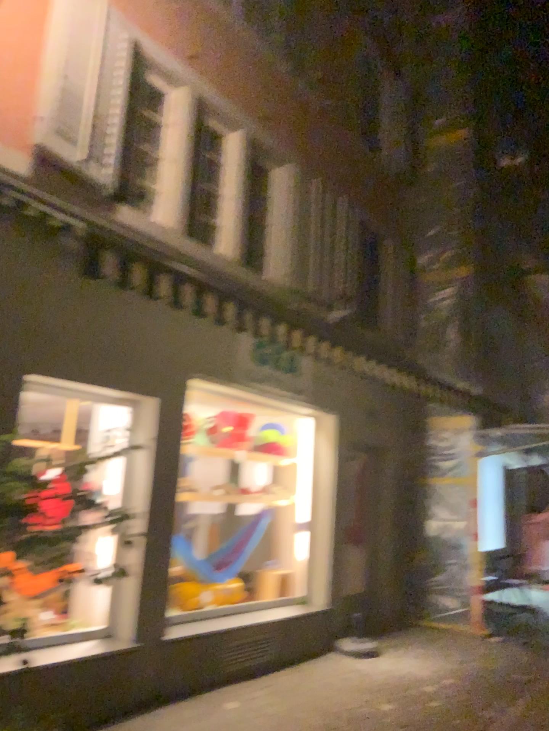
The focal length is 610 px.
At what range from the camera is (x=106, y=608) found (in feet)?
13.9

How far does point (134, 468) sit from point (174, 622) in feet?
3.79

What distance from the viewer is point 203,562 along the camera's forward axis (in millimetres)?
4781

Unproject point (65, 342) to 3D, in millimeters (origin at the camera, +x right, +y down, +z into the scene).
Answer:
(-1409, -102, 4172)

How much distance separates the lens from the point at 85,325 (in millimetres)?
4254

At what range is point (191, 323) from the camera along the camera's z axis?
4.73m

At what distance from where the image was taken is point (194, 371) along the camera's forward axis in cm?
480

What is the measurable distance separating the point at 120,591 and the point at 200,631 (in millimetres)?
751

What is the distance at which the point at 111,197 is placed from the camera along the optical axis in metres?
4.37

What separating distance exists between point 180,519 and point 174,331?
143cm

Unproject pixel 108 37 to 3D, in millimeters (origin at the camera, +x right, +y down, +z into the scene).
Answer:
(-1099, -2142, 4102)

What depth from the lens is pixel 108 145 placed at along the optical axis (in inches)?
165

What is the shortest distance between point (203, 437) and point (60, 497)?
7.36ft

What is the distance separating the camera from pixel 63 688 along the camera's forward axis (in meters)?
3.81

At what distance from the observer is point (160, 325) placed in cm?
460

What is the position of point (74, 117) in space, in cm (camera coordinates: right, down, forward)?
(-134, -162, 414)

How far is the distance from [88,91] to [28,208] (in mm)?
908
